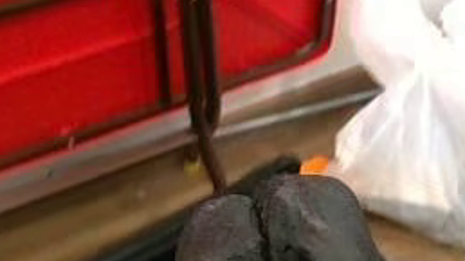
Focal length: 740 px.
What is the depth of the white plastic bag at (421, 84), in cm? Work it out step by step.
True size ≈ 32.3 cm
Edges: (419, 2), (427, 232)
Apparent size = sqrt((427 - 419)^2 + (232 - 2)^2) = 230 px
Depth = focal length * true size / apparent size = 740 * 32.3 / 230 = 103.9 cm
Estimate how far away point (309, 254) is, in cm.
7.5
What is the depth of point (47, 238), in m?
1.07
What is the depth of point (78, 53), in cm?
85.6
